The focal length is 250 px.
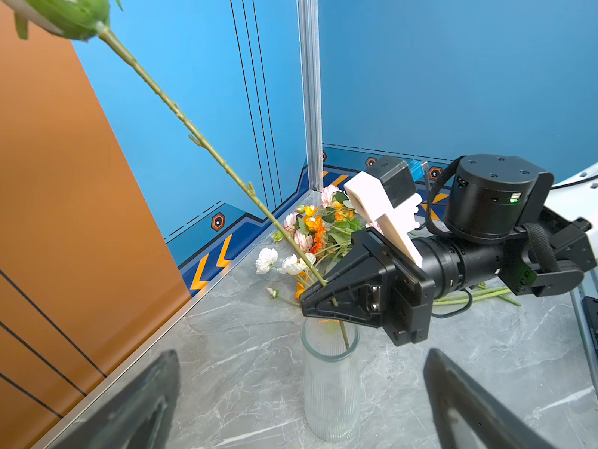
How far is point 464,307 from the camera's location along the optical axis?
1.661 ft

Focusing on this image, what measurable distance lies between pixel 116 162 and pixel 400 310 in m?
0.48

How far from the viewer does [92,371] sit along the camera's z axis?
478 mm

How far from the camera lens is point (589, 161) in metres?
0.56

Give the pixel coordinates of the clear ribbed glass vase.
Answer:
[331, 388]

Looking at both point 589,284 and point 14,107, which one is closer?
point 14,107

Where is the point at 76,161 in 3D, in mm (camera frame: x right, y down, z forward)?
(-335, -90, 382)

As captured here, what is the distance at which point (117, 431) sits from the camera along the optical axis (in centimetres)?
6.2

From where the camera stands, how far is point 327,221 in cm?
77.8

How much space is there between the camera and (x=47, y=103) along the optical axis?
341mm

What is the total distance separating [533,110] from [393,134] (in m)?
0.32

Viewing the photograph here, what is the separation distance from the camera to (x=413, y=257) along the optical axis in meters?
0.21

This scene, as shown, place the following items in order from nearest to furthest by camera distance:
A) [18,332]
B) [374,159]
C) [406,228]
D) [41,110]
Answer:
1. [406,228]
2. [41,110]
3. [18,332]
4. [374,159]

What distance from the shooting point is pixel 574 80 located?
51.0cm

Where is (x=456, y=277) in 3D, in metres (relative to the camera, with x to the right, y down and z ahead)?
(0.150, 0.047, 0.237)

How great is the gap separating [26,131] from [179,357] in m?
0.41

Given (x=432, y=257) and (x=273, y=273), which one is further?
(x=273, y=273)
